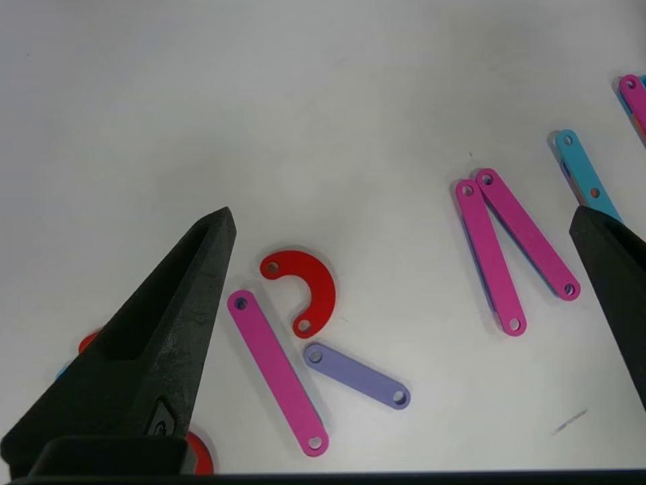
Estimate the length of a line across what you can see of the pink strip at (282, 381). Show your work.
Real size ≈ 13.2 cm
Endpoints: (235, 291), (321, 454)
Size in pixels = √((321 - 235)² + (454 - 291)²) = 184 px
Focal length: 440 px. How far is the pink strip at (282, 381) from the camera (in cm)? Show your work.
Distance from the camera = focal length · real size / size in pixels = 440 · 13.2 / 184 = 31.6 cm
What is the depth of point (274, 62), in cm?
35.2
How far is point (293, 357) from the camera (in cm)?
32.4
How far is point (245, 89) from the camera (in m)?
0.35
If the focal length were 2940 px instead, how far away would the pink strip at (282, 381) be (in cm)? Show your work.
Distance from the camera = focal length · real size / size in pixels = 2940 · 13.2 / 184 = 210.9 cm
